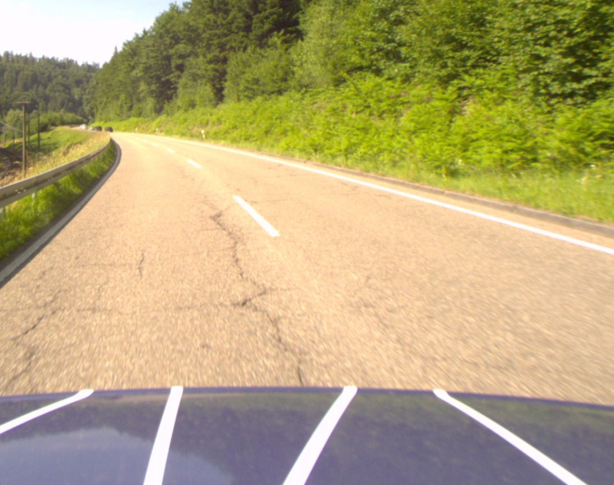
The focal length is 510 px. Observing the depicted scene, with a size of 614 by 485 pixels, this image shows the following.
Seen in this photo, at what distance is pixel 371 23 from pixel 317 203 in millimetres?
14958

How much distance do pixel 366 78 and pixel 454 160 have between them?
42.4 feet

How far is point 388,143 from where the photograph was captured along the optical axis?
57.8 ft

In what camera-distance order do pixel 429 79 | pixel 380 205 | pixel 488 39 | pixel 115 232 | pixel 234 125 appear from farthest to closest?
pixel 234 125, pixel 429 79, pixel 488 39, pixel 380 205, pixel 115 232

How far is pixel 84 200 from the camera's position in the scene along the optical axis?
11.5m

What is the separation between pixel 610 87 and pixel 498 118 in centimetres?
317

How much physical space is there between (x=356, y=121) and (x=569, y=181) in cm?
1010

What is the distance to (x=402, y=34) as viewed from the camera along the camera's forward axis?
21.6m

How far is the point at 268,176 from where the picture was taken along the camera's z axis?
53.6 feet

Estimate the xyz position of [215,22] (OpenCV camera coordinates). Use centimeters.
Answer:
(-914, -2220, 4910)

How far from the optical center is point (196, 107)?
66524mm

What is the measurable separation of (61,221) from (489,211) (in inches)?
293

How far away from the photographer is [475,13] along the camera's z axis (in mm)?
16613

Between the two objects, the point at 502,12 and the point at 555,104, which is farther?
the point at 502,12

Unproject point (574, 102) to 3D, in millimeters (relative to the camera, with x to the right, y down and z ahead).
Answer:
(6171, -3479, 13822)

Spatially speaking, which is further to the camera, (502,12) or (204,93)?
(204,93)

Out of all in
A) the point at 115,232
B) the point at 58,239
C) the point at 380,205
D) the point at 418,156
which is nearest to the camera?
the point at 58,239

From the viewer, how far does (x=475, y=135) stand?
14720 mm

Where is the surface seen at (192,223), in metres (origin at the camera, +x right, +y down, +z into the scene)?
(-1.95, -0.27, 8.58)

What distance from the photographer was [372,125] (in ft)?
63.8

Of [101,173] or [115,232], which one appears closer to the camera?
[115,232]

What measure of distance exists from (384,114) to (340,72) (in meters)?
6.33

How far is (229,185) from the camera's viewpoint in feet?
45.7
